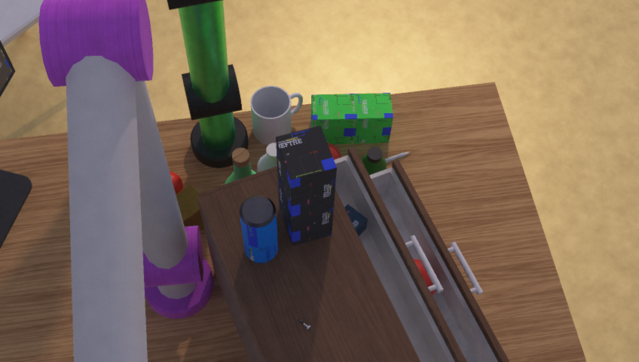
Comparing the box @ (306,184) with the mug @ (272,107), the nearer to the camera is the box.
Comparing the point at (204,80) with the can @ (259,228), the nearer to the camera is the can @ (259,228).
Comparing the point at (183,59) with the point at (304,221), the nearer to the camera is the point at (304,221).
